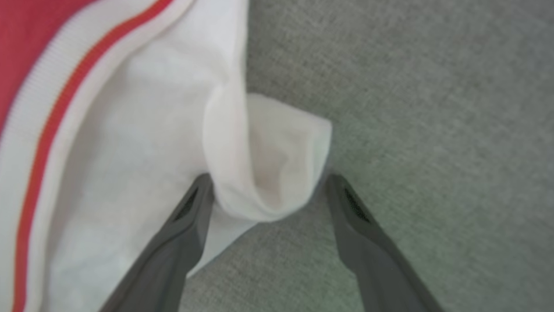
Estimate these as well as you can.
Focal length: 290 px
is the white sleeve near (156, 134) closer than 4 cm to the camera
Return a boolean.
False
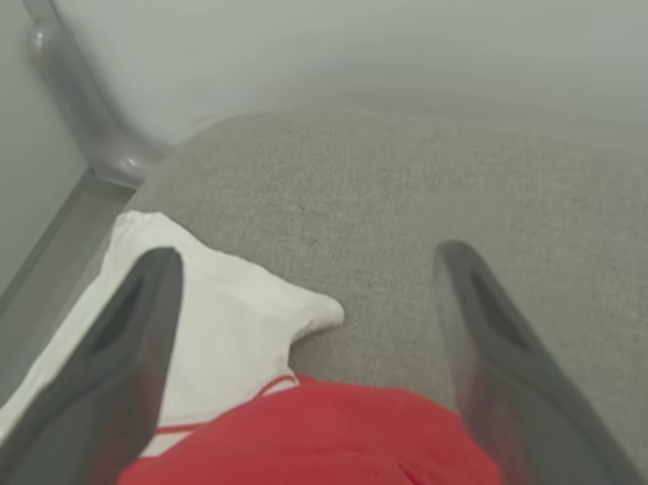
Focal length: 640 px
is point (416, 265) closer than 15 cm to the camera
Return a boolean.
False
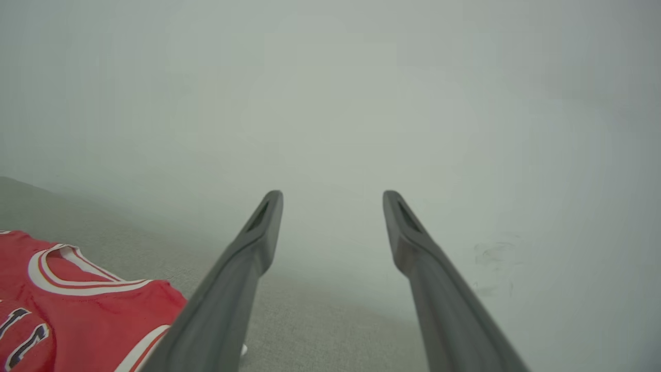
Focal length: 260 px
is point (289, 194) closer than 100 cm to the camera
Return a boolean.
True
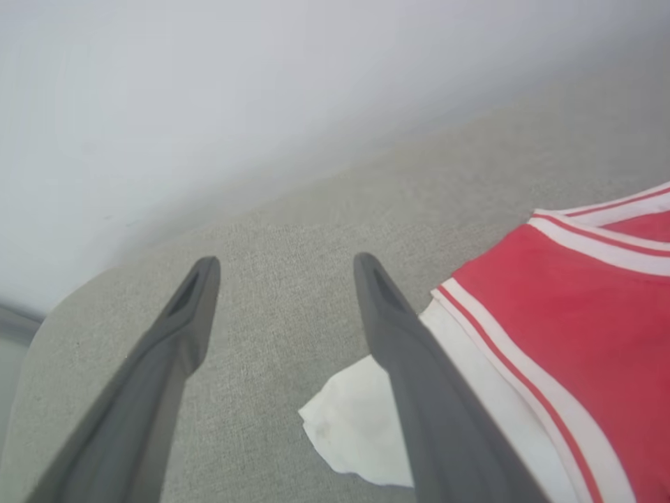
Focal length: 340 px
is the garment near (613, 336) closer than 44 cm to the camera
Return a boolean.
True
